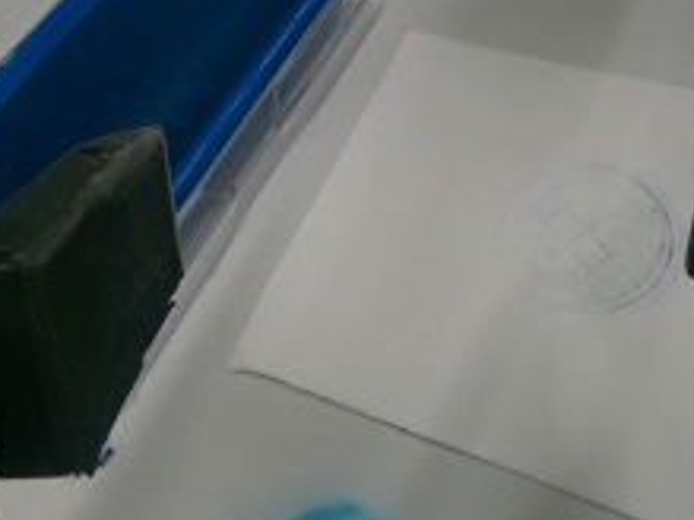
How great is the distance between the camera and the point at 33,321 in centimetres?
6.7

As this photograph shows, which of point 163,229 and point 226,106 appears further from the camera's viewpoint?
point 226,106

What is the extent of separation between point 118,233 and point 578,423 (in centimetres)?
9.7

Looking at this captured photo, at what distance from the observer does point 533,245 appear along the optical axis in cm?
15.7

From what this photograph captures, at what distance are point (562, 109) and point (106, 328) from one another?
134 mm

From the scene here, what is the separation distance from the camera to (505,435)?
0.138 metres

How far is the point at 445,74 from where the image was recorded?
7.41 inches

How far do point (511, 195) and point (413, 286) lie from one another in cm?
3.3

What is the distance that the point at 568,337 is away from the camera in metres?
0.145

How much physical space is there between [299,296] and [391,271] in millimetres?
22

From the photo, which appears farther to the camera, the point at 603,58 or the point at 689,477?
the point at 603,58

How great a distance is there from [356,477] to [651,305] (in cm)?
7.1

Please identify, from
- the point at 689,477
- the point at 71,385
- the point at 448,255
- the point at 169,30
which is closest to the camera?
the point at 71,385

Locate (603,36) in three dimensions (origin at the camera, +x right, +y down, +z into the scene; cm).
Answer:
(7.1, -6.2, 18.2)

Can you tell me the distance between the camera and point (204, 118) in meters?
0.182

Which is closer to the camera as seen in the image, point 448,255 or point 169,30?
point 448,255

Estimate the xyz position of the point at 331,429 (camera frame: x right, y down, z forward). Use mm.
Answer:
(-3, 35, 148)

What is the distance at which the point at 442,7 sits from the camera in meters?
0.202

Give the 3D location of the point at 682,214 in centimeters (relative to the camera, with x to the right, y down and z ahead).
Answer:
(7.7, -1.0, 15.2)

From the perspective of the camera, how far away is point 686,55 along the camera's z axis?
6.80 inches

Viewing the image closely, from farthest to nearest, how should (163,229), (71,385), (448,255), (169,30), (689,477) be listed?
(169,30) → (448,255) → (689,477) → (163,229) → (71,385)

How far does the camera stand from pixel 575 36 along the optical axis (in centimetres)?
18.5

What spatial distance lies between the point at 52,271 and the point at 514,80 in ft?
0.472
